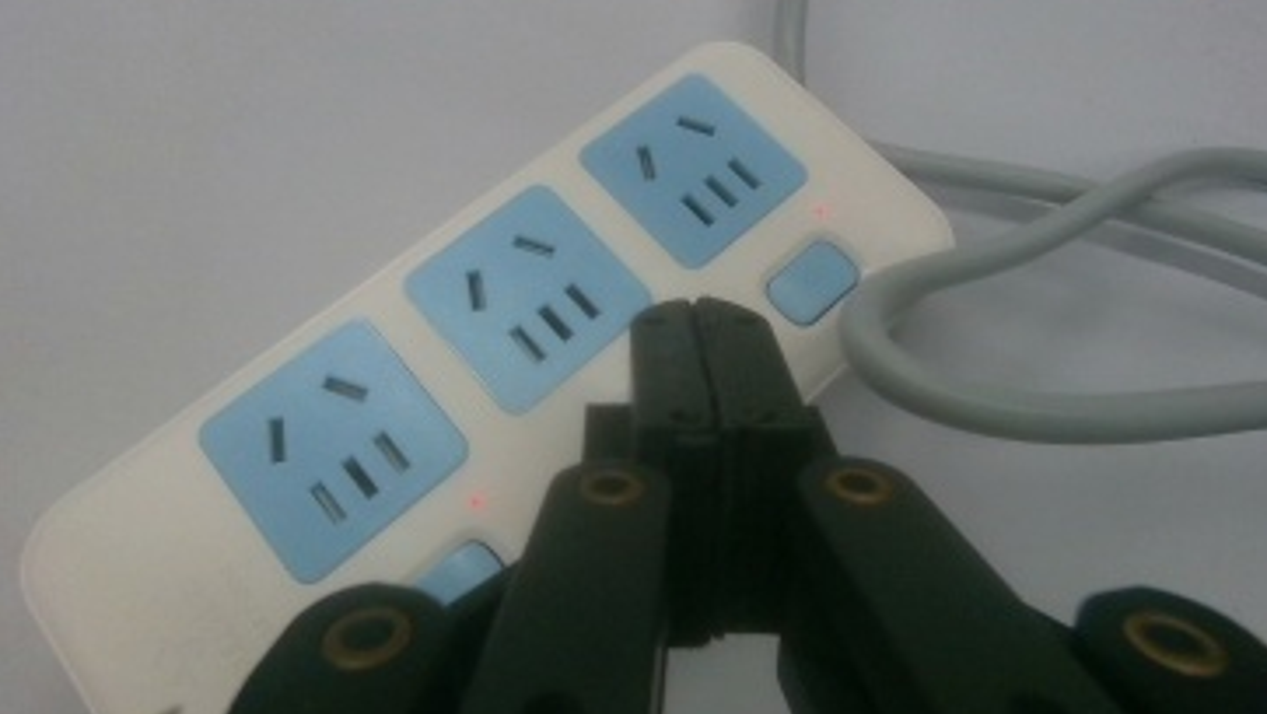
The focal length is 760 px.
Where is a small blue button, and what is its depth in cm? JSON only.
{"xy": [813, 281], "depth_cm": 14.2}
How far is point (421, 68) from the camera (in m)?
0.191
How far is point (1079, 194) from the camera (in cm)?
17.6
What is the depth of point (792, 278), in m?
0.142
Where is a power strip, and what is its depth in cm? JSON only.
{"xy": [355, 467], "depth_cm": 12.5}
